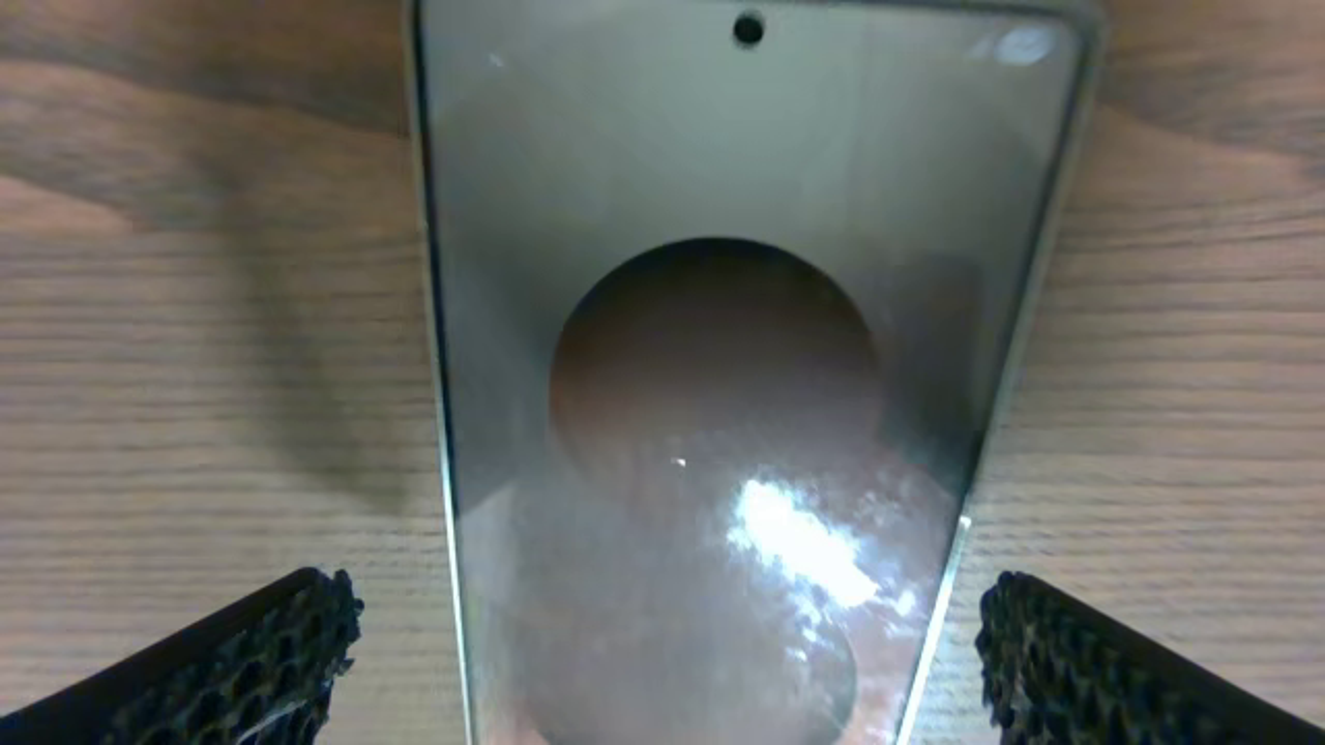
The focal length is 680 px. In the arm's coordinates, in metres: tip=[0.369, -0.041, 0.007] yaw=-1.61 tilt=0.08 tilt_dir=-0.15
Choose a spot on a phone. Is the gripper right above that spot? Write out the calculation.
Phone: pixel (742, 183)
Going straight down, the gripper lands at: (661, 547)
Error right in the picture ≈ 0.010 m
Error up in the picture ≈ 0.057 m
Picture right, in the arm's axes = (cos(yaw), sin(yaw)) = (cos(-1.61), sin(-1.61)) = (-0.039, -0.999)
Picture up, in the arm's axes = (-sin(yaw), cos(yaw)) = (0.999, -0.039)
Move = error right × picture right + error up × picture up = 0.010 × (-0.039, -0.999) + 0.057 × (0.999, -0.039) = (0.057, -0.012) m
New position = tip + move = (0.369, -0.041) + (0.057, -0.012) = (0.426, -0.053) m
Distance to move = √(0.057² + (-0.012)²) = 0.058 m
Lined up (within 0.02 m)? 0.058 ≥ 0.02, so no
